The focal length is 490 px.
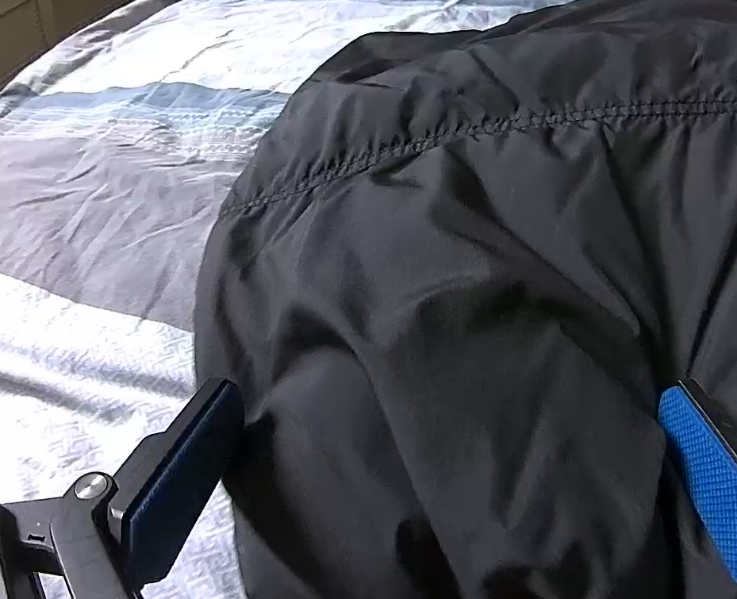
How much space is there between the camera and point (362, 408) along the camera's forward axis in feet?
0.384

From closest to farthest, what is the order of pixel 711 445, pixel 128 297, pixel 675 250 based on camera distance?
1. pixel 711 445
2. pixel 675 250
3. pixel 128 297

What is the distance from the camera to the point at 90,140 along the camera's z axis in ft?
1.172

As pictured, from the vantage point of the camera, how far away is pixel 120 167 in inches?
12.76

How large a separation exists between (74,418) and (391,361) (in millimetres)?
172

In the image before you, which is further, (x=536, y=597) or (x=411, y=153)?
(x=411, y=153)

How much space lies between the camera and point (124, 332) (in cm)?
22.7

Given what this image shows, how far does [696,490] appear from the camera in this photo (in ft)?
0.265

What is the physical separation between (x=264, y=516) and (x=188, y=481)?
0.031m

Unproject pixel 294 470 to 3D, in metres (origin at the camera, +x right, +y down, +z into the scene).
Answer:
(-0.019, 0.042, 0.115)

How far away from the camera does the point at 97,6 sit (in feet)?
3.732

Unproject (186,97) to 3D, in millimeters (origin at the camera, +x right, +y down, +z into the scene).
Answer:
(-172, -176, 399)

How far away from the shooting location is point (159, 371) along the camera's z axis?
21.3 cm

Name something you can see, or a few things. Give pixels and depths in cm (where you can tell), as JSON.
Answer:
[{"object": "black padded jacket", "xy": [600, 178]}, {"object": "striped bed cover", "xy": [44, 178], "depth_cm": 32.2}]

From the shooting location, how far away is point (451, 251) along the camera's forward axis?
0.124 m

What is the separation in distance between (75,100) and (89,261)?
28.5 cm

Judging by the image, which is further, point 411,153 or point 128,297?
point 128,297

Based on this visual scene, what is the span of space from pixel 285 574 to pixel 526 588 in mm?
58
